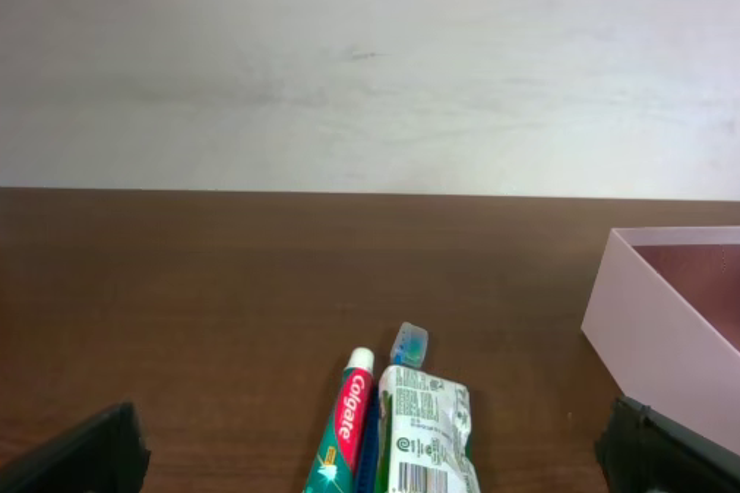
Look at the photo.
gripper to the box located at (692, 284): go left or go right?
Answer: The box located at (692, 284)? right.
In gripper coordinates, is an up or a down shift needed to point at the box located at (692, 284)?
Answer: It's down.
